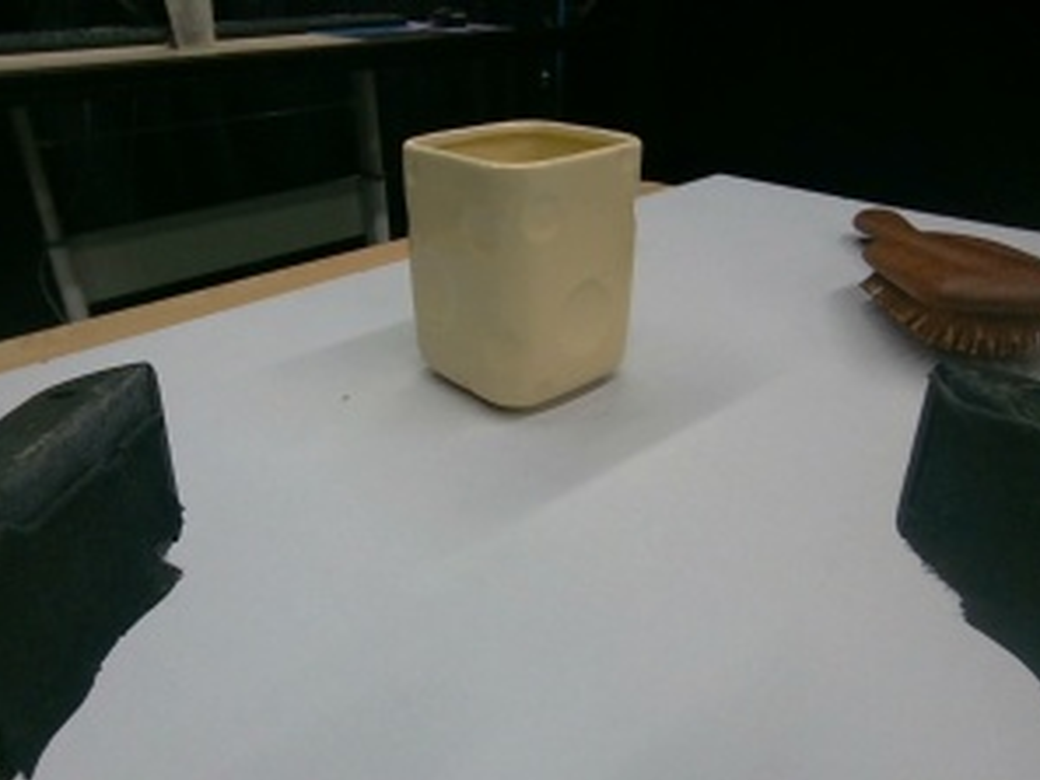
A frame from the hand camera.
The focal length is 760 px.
**In this image, is the cup at [520, 187] narrower than 7cm? (yes/no)**
No

**The wooden hairbrush is how far from the camera in centimetres? Round it. Leave out the unit.**
34

